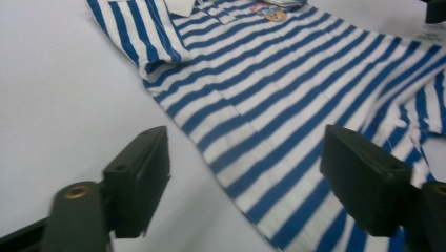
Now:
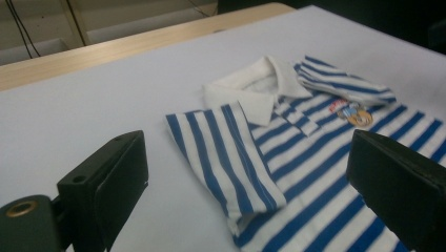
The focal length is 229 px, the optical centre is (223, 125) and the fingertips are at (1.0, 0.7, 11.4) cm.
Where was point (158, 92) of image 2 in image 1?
out of view
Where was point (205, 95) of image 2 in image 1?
out of view
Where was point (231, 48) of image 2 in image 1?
out of view
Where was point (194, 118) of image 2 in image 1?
[116, 4]
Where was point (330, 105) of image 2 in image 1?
[252, 6]
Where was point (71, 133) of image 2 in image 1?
out of view
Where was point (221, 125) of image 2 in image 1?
[143, 11]
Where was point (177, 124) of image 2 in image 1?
[98, 6]
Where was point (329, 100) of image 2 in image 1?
[252, 3]
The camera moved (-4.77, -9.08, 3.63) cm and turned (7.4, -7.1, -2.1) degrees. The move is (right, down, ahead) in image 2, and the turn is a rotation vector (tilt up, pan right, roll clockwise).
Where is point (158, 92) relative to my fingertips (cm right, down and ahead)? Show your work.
Same point in image 1: out of view, so can't triangulate
Estimated depth ≈ 26.5 cm
Right of the camera = (x - centre x) × depth / focal length = (158 - 223) × 26.5 / 229 = -7.5 cm
Down from the camera = (y - centre y) × depth / focal length = (92 - 125) × 26.5 / 229 = -3.8 cm
From the fingertips = (right, down, depth) - fingertips = (-7.5, -3.8, 26.5) - (1.0, 0.7, 11.4) = (-8.5, -4.5, 15.1) cm
Is that point where the fingertips would close? no
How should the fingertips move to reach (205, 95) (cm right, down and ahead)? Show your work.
Same point in image 1: out of view, so can't triangulate
Estimated depth ≈ 25.6 cm
Right of the camera = (x - centre x) × depth / focal length = (205 - 223) × 25.6 / 229 = -2.0 cm
Down from the camera = (y - centre y) × depth / focal length = (95 - 125) × 25.6 / 229 = -3.4 cm
From the fingertips = (right, down, depth) - fingertips = (-2.0, -3.4, 25.6) - (1.0, 0.7, 11.4) = (-3.0, -4.1, 14.2) cm
Is that point where the fingertips would close? no
